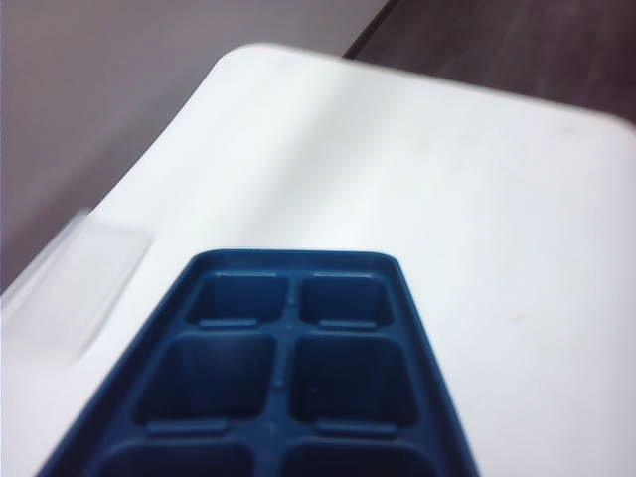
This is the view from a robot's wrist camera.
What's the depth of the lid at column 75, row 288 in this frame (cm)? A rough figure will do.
34 cm

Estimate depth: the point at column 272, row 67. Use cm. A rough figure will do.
52 cm

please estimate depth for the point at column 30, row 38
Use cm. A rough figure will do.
59 cm

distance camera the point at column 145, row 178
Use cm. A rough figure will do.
41 cm

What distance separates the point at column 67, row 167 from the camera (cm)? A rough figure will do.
70 cm

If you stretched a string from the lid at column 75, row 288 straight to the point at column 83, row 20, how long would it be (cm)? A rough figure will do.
49 cm

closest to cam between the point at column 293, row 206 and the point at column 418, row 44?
The point at column 293, row 206

